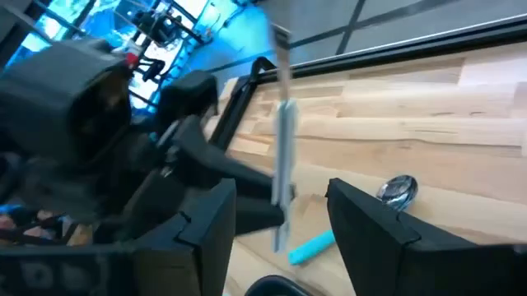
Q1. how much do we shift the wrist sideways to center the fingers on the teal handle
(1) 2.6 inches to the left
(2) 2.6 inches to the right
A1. (2) 2.6 inches to the right

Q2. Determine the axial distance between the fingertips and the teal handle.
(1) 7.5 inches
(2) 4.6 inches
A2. (1) 7.5 inches

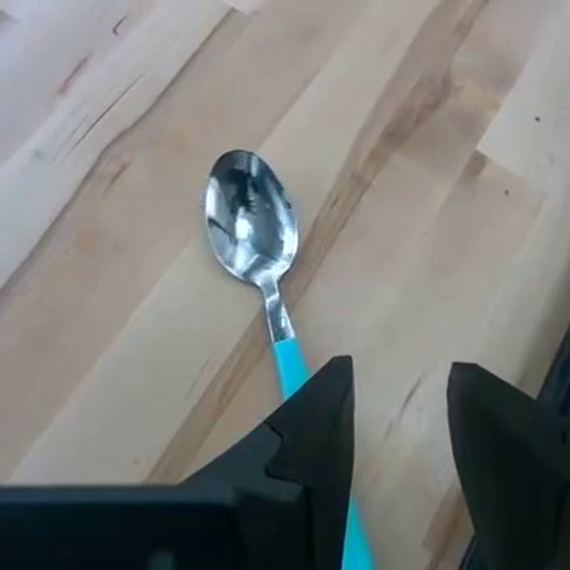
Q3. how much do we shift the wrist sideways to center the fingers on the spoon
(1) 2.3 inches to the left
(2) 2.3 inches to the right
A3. (1) 2.3 inches to the left

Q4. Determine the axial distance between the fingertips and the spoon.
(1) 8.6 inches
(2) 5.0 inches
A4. (2) 5.0 inches

